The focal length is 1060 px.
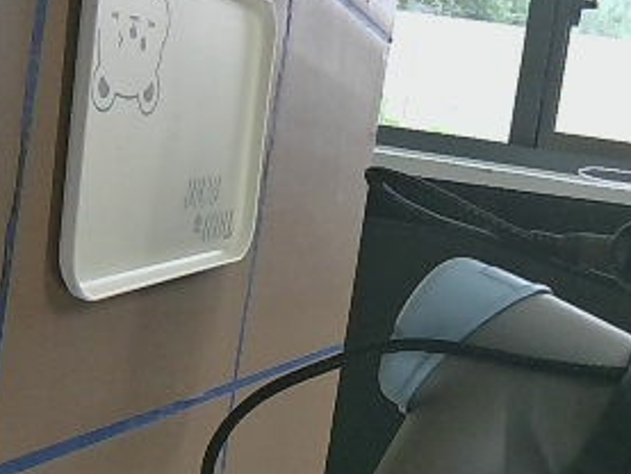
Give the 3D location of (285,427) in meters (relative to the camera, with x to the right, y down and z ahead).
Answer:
(-0.032, 0.210, 1.175)

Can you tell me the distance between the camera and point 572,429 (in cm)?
38.8

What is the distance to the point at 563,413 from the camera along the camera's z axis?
39.1cm

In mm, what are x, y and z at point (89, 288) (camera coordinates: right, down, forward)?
(-140, 33, 689)

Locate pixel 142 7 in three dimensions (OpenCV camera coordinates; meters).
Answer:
(-0.110, -0.147, 0.712)

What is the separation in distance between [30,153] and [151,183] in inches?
6.01

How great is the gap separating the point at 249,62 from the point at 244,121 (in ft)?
0.16

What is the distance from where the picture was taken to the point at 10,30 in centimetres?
58.3

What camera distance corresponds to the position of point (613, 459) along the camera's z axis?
1.156 ft

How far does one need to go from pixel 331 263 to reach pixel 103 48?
2.050 feet

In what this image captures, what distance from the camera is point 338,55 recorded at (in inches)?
45.58

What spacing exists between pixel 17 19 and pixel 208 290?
14.19 inches

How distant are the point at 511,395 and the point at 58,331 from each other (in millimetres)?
358

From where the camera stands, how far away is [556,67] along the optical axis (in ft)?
9.00

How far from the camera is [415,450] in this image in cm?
41.1

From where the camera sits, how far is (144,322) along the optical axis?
0.79m

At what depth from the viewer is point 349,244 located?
1.34m

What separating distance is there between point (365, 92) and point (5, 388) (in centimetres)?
75.7
